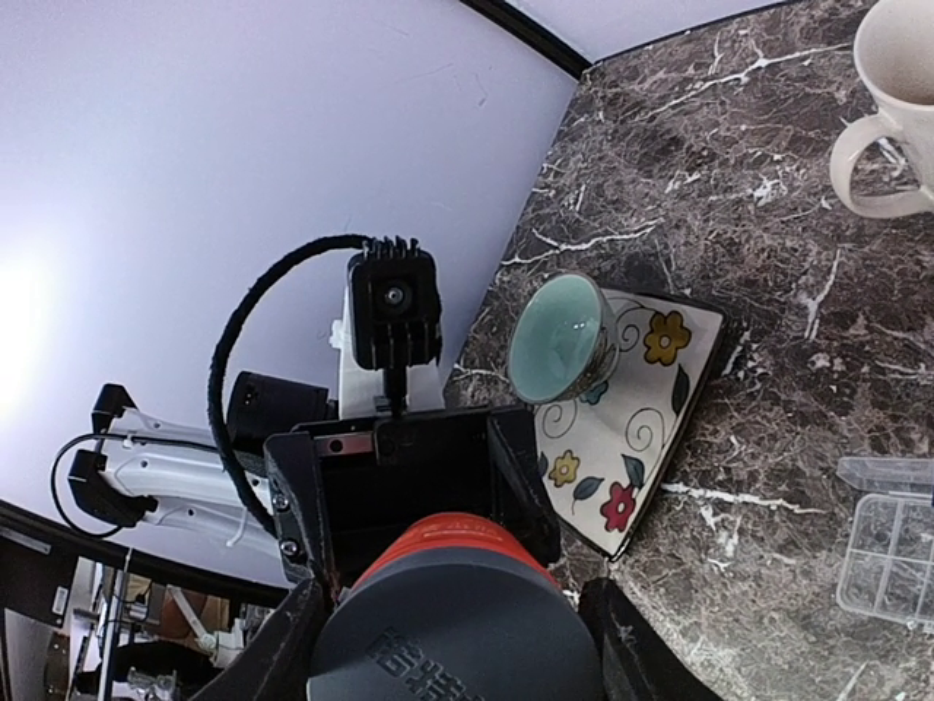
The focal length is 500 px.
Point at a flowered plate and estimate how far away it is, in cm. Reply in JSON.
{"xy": [607, 441], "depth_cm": 40.5}
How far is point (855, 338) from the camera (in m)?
0.250
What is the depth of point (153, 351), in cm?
60.4
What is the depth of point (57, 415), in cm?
56.2
